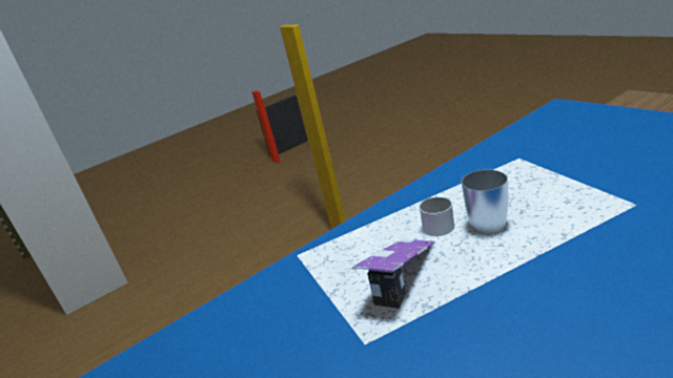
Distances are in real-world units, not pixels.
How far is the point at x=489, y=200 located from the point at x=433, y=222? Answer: around 0.12 m
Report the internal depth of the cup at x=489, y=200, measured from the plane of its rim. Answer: around 0.10 m
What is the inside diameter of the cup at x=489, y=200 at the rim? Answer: around 0.08 m
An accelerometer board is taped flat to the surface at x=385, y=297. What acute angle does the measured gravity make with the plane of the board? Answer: around 0°
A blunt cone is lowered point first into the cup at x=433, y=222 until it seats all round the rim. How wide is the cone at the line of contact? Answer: around 0.06 m
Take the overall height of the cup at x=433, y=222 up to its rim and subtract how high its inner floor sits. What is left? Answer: around 0.05 m
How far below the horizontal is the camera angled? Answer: around 26°
